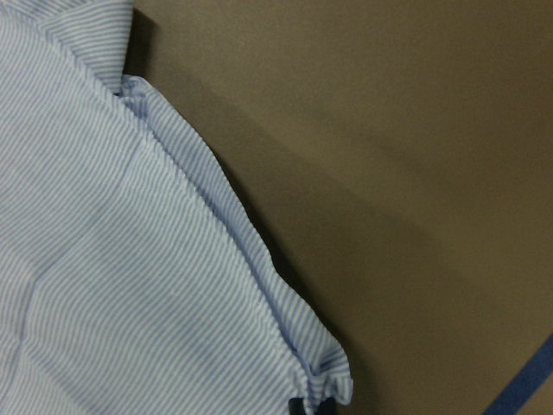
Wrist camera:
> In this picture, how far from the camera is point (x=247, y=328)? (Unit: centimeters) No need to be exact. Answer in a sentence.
The depth of point (x=247, y=328) is 16 centimeters.
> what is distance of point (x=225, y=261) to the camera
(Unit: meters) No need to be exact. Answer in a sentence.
From the viewpoint of this photo, point (x=225, y=261) is 0.17 meters away.
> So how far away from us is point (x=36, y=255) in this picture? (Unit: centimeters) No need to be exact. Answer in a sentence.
The distance from the camera to point (x=36, y=255) is 19 centimeters.
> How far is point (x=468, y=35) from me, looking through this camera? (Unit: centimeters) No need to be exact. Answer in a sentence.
Point (x=468, y=35) appears at a camera distance of 17 centimeters.
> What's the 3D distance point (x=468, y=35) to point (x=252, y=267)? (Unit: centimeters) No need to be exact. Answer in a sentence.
Point (x=252, y=267) lies at a distance from point (x=468, y=35) of about 13 centimeters.
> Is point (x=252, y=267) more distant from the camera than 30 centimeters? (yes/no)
no
